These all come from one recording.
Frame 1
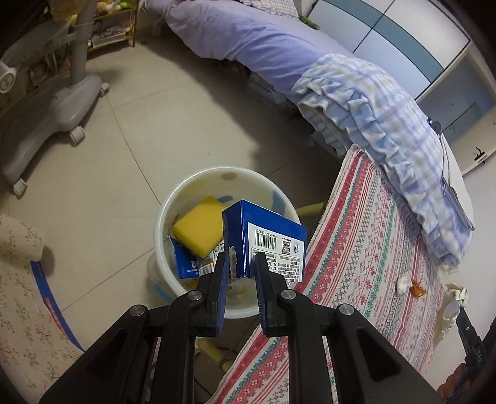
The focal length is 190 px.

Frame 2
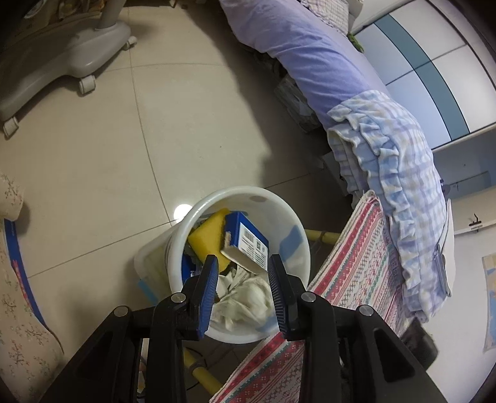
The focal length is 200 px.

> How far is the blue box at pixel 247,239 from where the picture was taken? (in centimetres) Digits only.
25.1
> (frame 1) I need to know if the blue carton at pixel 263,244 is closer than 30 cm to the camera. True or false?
True.
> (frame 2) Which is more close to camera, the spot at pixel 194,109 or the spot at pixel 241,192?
spot at pixel 241,192
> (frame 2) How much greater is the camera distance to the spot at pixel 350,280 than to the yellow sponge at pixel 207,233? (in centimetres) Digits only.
5.4
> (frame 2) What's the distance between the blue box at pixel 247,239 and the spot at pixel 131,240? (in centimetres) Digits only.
31.8
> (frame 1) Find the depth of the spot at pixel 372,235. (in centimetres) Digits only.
29.0
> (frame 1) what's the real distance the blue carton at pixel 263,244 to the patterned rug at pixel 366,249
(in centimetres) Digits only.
24.0
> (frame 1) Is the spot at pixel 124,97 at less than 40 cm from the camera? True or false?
False.
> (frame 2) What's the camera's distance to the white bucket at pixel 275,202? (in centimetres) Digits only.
25.1
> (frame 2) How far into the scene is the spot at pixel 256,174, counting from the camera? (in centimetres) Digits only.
65.0
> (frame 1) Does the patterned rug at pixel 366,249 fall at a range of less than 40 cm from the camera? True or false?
True.
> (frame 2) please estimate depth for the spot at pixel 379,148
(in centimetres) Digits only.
37.0
